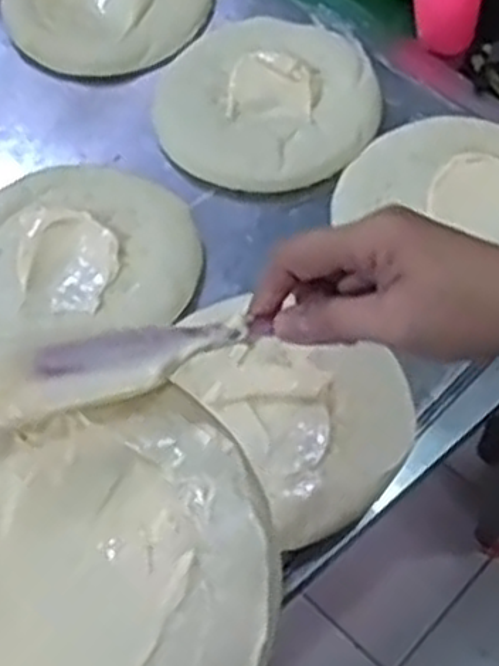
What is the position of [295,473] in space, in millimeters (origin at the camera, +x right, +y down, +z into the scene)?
(31, 95, 664)

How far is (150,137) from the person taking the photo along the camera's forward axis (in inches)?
34.03

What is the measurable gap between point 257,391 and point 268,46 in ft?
1.19

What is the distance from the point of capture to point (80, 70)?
3.071 feet

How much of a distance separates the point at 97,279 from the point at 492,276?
1.371 ft

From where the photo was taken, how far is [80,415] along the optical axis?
0.41m

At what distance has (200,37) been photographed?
91.5 centimetres

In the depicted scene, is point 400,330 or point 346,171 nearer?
point 400,330

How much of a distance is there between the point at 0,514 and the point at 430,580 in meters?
1.17

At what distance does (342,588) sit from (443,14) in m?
0.86

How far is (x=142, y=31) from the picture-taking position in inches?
36.94

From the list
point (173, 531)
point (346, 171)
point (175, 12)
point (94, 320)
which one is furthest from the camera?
point (175, 12)

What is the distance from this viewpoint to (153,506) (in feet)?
1.32

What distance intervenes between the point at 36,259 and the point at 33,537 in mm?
410

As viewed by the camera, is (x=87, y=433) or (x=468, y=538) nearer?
(x=87, y=433)

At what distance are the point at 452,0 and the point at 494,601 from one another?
915 mm

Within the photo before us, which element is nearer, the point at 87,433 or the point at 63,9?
the point at 87,433

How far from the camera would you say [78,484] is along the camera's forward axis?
400 mm

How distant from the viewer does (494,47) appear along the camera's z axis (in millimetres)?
962

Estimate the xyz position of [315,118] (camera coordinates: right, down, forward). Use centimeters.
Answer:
(5.8, -18.8, 84.3)

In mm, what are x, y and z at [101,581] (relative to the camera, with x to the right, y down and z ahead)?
(-58, 98, 387)

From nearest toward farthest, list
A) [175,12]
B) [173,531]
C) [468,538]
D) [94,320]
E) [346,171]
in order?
[173,531], [94,320], [346,171], [175,12], [468,538]

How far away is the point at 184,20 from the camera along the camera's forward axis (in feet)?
3.06
